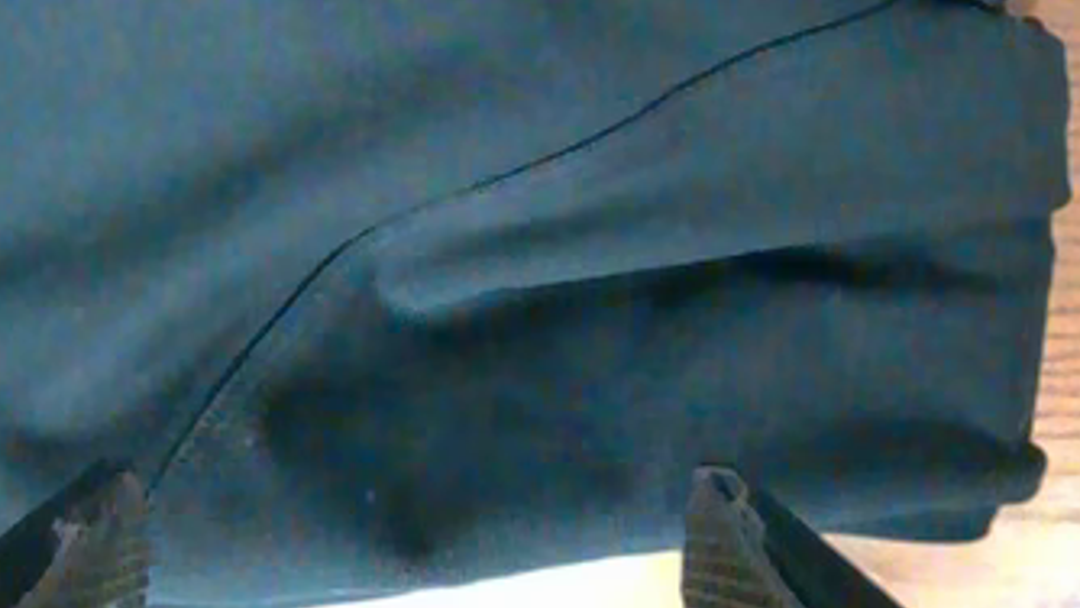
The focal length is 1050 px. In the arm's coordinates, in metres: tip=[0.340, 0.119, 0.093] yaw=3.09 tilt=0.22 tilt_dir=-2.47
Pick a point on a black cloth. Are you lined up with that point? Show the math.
Black cloth: pixel (273, 63)
Spot straight below the gripper: (327, 201)
Error right in the image ≈ -0.008 m
Error up in the image ≈ 0.027 m
Image right, in the arm's axes = (cos(yaw), sin(yaw)) = (cos(3.09), sin(3.09)) = (-0.999, 0.052)
Image up, in the arm's axes = (-sin(yaw), cos(yaw)) = (-0.052, -0.999)
Move = error right × image right + error up × image up = -0.008 × (-0.999, 0.052) + 0.027 × (-0.052, -0.999) = (0.007, -0.027) m
New position = tip + move = (0.340, 0.119) + (0.007, -0.027) = (0.347, 0.092) m
Distance to move = √(0.007² + (-0.027)²) = 0.028 m
Lined up (within 0.02 m)? 0.028 ≥ 0.02, so no
